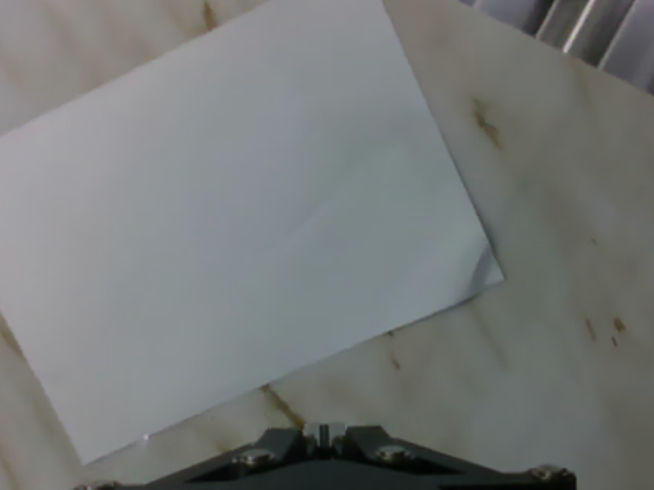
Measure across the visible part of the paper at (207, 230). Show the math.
Physical size ≈ 29.4 cm
Opposite edges: (13, 328), (431, 118)
Apparent size = √((431 - 13)² + (328 - 118)²) = 468 px
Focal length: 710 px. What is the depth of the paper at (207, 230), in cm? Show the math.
Distance from the camera = focal length × physical size / apparent size = 710 × 29.4 / 468 = 44.6 cm
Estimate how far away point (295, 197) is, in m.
0.431
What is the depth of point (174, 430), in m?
0.462
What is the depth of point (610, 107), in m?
0.411
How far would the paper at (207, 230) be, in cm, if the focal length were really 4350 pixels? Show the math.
Distance from the camera = focal length × physical size / apparent size = 4350 × 29.4 / 468 = 273.3 cm
